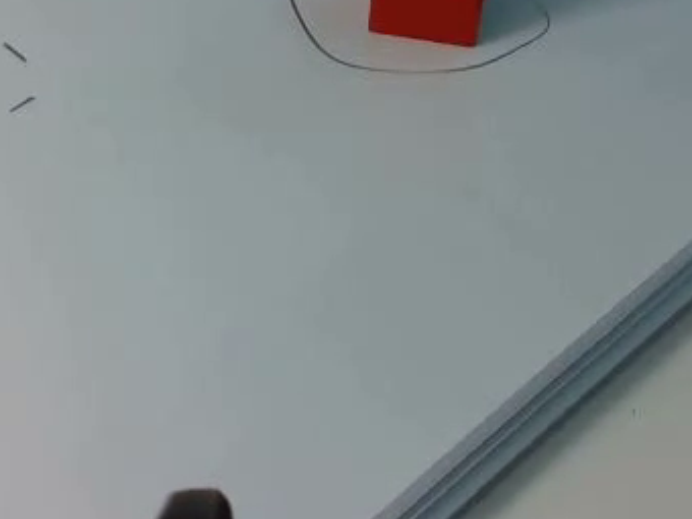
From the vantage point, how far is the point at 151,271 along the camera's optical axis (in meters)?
0.480

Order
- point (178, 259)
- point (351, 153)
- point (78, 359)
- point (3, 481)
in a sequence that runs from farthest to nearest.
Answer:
point (351, 153)
point (178, 259)
point (78, 359)
point (3, 481)

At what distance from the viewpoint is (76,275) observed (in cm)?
47.7

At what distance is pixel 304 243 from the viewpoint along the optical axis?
1.609 ft

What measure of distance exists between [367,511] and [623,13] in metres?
0.286

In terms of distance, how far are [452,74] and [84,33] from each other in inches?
6.65

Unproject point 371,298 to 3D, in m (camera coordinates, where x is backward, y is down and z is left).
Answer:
(-0.475, 0.015, -0.010)

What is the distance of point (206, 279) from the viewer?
0.478 meters

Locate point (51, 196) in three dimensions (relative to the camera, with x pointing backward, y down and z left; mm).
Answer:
(-502, -26, 119)

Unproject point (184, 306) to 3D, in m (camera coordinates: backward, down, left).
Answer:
(-0.470, 0.018, 0.061)

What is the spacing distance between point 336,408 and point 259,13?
0.216 metres

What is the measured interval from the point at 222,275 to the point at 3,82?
0.487 ft

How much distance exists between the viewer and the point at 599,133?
0.535 metres

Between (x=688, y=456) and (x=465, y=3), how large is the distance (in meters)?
0.217

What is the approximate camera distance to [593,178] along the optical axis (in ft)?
1.699

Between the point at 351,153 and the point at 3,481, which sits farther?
the point at 351,153

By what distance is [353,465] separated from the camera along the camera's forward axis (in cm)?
43.0

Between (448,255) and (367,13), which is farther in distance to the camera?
(367,13)

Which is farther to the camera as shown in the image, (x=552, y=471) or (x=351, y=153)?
(x=351, y=153)

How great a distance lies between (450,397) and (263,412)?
0.220 ft

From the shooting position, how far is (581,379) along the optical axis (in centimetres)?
45.8

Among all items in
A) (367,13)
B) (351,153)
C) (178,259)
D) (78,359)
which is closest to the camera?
(78,359)

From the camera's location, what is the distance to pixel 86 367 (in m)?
0.451
